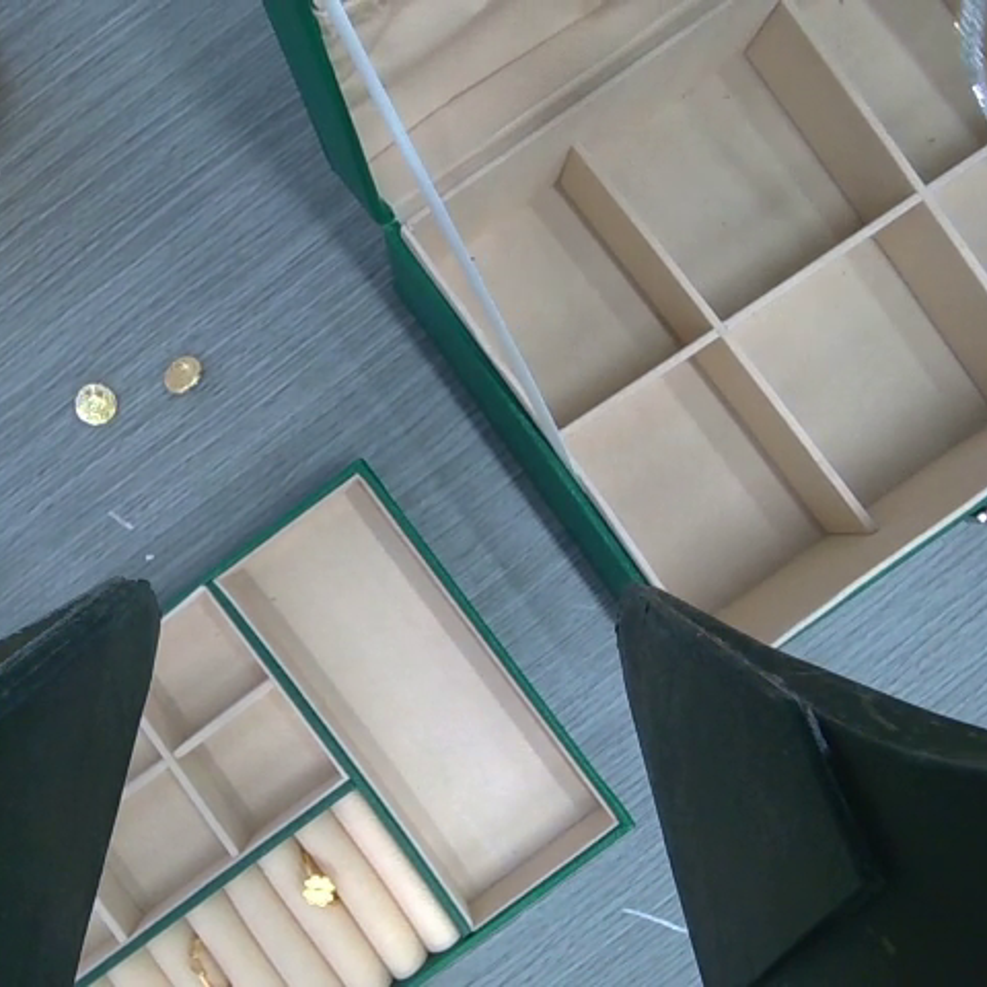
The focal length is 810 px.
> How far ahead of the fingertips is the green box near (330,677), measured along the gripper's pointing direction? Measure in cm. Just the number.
5.6
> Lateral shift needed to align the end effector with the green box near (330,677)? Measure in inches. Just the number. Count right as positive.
-0.9
